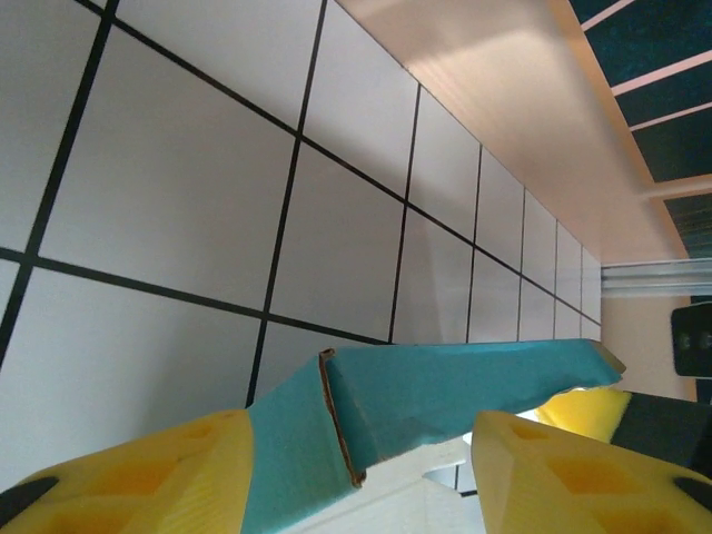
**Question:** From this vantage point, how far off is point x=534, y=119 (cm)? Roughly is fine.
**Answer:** Roughly 36 cm from the viewpoint.

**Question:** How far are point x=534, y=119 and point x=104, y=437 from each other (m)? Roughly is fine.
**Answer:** About 0.36 m apart.

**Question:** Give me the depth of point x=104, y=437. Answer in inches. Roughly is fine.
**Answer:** 6 in, roughly.

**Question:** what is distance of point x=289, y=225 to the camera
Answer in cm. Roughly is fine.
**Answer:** Maybe 23 cm.

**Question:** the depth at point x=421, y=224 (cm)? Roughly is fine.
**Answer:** 32 cm.

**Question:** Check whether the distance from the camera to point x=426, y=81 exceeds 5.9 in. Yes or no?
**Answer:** Yes

